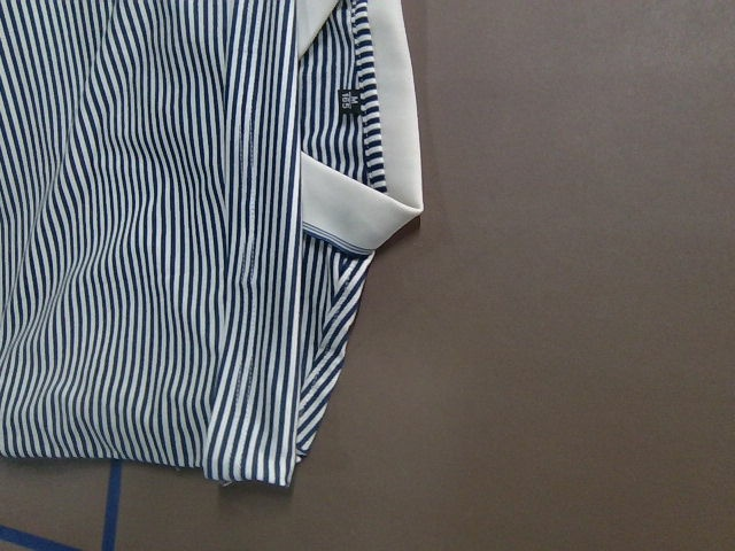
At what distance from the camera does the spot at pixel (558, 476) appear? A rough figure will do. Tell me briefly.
In camera coordinates, the spot at pixel (558, 476) has a depth of 27cm.
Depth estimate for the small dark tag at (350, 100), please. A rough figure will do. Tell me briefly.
The distance from the camera to the small dark tag at (350, 100) is 31cm.
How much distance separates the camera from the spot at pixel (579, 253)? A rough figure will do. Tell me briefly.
The spot at pixel (579, 253) sits 27cm from the camera.
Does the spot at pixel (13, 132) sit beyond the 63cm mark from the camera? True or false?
False
